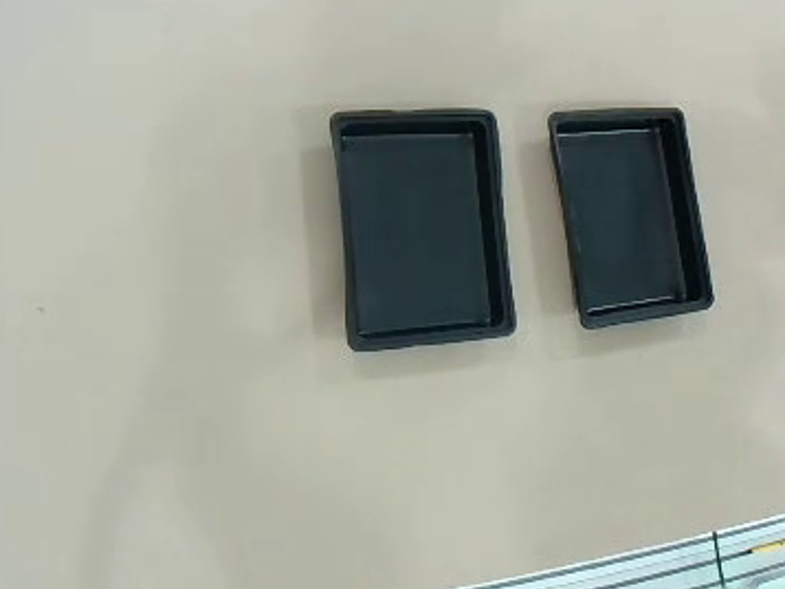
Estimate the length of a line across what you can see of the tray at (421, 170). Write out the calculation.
Physical size ~ 19.0 cm
Edge pixels: (414, 114), (432, 344)
Size in the image = sqrt((432 - 414)**2 + (344 - 114)**2) = 231 px
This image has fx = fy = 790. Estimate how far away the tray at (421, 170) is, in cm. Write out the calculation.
Depth = focal length * physical size / size in the image = 790 * 19.0 / 231 = 65.0 cm
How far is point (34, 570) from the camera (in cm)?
55.5
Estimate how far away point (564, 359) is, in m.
0.696
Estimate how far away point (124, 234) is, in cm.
57.1
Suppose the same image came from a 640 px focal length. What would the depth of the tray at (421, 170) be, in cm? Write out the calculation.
Depth = focal length * physical size / size in the image = 640 * 19.0 / 231 = 52.6 cm
